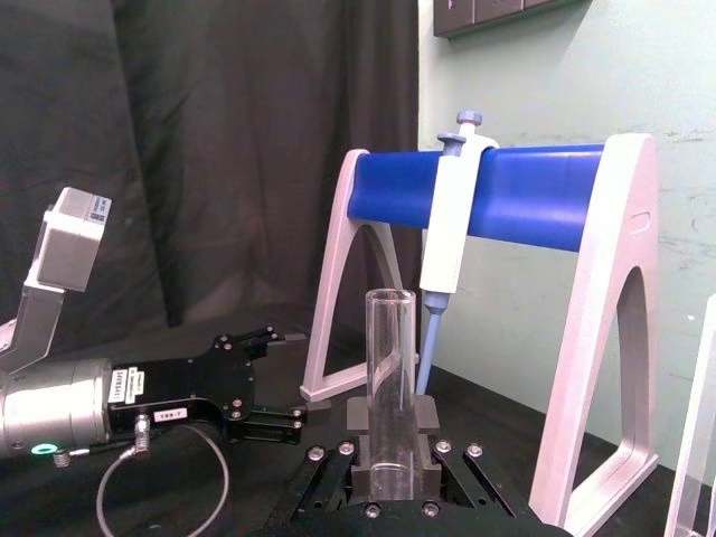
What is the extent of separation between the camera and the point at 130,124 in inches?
24.91

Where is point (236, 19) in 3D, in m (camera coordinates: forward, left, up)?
(0.683, 0.188, 0.391)

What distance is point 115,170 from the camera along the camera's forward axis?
634 mm

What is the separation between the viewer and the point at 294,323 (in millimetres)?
737

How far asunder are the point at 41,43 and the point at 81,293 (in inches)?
13.29

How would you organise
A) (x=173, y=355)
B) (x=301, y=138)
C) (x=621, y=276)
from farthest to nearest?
(x=301, y=138), (x=173, y=355), (x=621, y=276)

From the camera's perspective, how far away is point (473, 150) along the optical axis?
1.074 feet

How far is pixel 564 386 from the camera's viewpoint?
0.276 m

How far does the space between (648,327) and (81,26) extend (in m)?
0.717

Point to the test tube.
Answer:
(391, 382)

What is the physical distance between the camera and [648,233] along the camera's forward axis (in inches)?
11.02

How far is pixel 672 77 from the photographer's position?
55.8cm

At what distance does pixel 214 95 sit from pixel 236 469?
559 millimetres

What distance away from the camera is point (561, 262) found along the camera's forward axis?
0.722 m

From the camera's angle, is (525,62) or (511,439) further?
(525,62)

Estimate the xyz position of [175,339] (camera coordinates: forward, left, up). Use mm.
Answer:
(681, 282, -109)

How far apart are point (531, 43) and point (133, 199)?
0.657 metres

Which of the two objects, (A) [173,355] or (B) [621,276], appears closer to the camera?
(B) [621,276]
